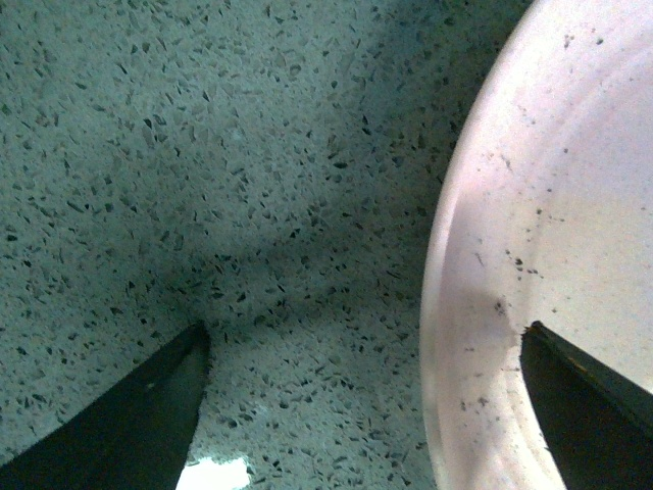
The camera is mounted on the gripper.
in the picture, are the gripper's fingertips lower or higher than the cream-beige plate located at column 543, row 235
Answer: Lower
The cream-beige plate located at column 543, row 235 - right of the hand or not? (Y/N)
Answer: Y
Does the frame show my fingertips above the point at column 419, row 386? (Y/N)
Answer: Y
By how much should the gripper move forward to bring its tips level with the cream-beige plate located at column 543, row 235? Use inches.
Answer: Approximately 0.7 inches
